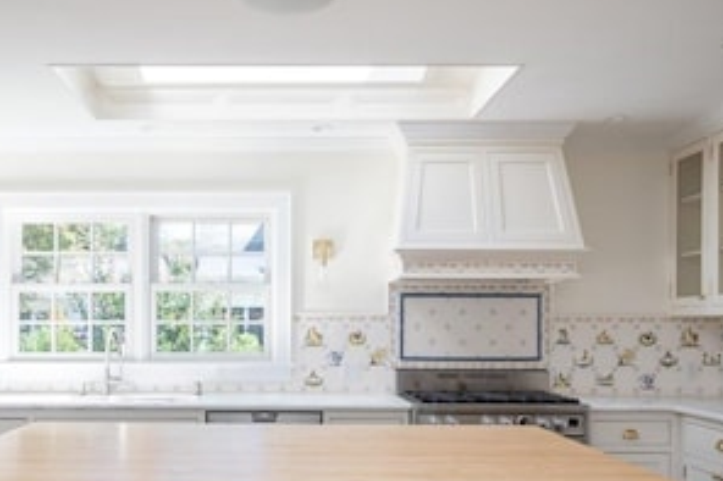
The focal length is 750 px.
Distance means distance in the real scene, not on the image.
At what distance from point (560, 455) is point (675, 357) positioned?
8.99 ft

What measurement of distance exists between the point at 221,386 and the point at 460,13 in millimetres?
2620

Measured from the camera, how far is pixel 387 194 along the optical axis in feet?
15.2

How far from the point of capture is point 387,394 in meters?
4.44

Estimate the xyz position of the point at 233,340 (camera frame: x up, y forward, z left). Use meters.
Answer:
(-0.63, 4.54, 0.80)

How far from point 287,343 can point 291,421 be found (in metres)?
0.70

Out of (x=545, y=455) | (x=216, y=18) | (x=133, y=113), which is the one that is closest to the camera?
(x=545, y=455)

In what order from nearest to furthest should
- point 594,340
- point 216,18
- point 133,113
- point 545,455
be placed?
point 545,455, point 216,18, point 133,113, point 594,340

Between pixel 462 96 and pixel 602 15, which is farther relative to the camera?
pixel 462 96

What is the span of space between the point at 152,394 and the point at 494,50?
2682 millimetres

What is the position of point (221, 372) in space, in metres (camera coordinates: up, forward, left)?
(-0.80, 4.42, 0.86)

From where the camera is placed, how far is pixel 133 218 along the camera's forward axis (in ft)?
14.8

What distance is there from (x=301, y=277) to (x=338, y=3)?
7.18 feet

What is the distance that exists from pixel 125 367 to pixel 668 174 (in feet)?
11.3

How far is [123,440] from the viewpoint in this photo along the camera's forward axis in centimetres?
228

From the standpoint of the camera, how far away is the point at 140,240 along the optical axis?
14.8 ft

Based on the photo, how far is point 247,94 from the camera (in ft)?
13.0

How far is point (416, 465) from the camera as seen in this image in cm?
203

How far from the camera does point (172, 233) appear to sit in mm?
4580

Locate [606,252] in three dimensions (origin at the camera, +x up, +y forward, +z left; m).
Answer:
(-0.10, 4.73, -1.44)

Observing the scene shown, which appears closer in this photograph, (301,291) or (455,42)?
(455,42)

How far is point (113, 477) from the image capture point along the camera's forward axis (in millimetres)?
1765
